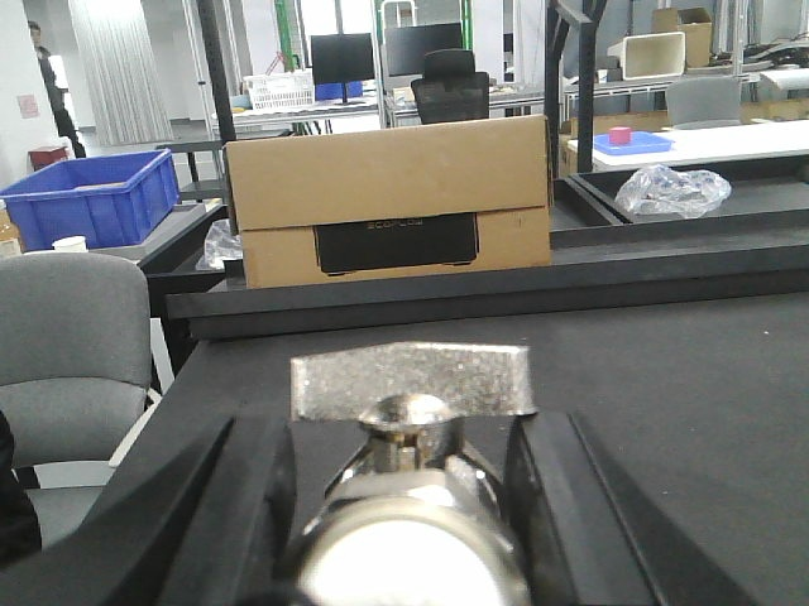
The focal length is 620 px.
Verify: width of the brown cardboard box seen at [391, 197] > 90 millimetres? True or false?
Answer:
true
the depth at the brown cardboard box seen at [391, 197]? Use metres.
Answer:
0.891 metres
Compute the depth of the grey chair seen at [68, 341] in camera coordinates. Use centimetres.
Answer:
115.3 centimetres
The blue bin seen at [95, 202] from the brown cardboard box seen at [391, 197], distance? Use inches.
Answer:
34.1 inches
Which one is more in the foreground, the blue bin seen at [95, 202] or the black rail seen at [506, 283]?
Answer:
the black rail
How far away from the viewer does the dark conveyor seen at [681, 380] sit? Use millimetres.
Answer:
738 millimetres
